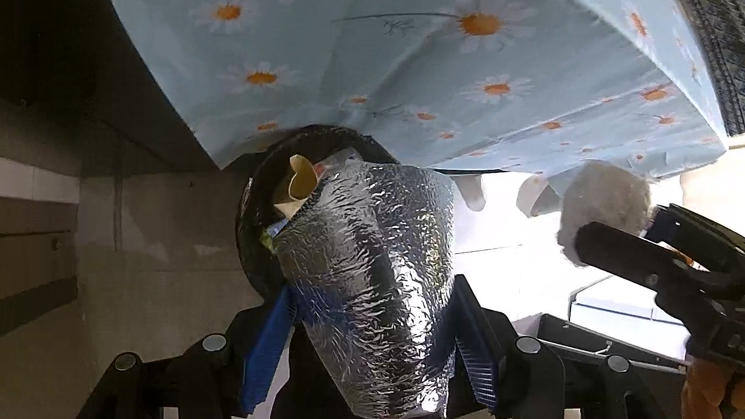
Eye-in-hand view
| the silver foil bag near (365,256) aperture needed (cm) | 5.1 |
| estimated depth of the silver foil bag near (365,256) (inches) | 3.6 |
